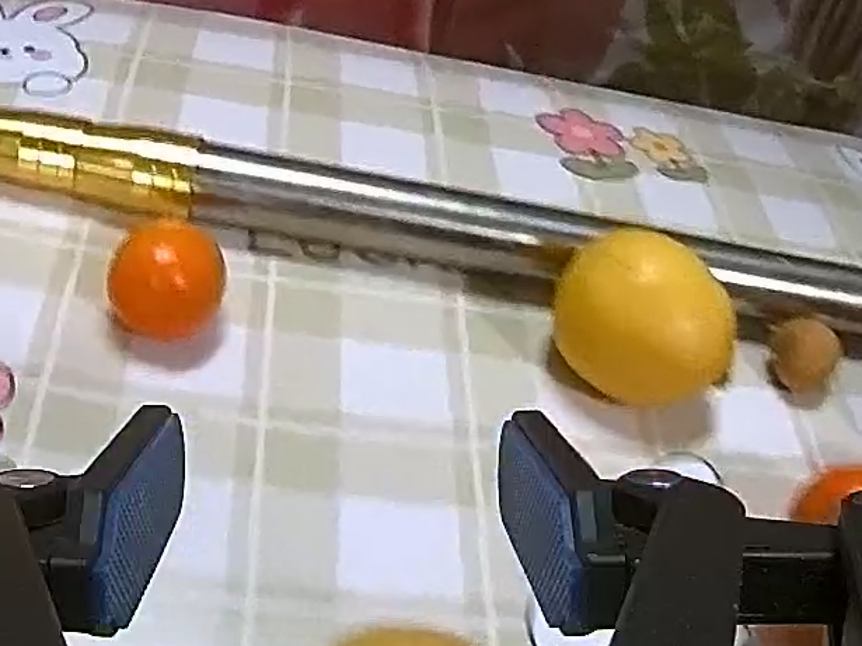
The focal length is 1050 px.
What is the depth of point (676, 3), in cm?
68.8
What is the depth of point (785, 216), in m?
0.44
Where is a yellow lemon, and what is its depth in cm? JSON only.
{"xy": [639, 313], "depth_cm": 30.8}
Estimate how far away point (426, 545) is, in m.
0.28
